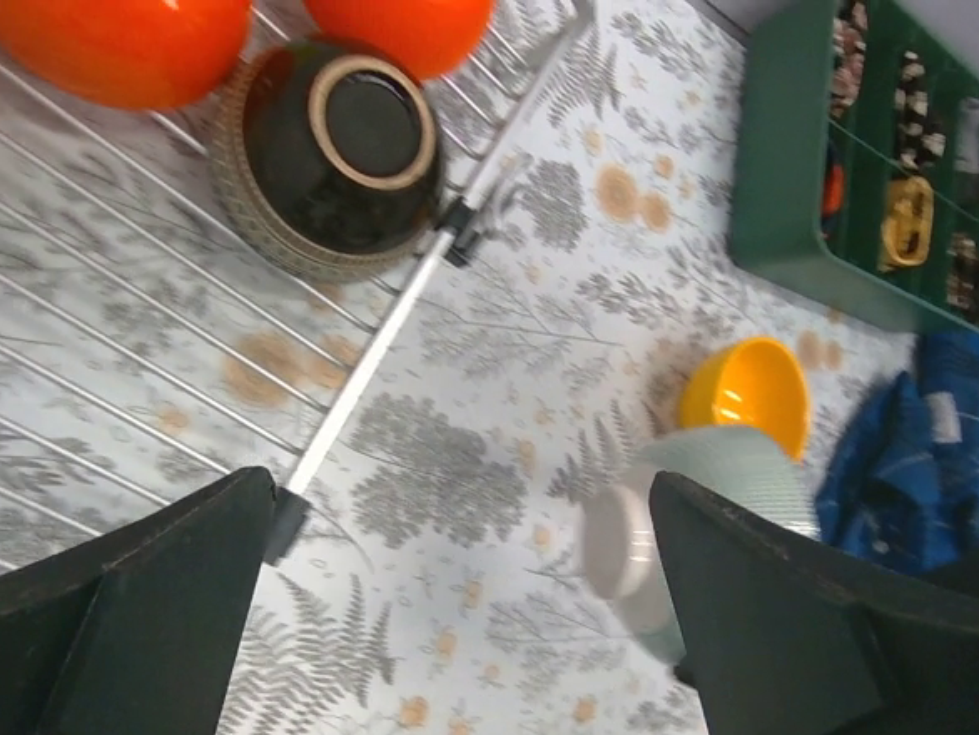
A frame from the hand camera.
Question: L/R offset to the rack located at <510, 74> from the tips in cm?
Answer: 2.8 centimetres right

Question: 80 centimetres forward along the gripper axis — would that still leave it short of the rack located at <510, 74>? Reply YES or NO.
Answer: NO

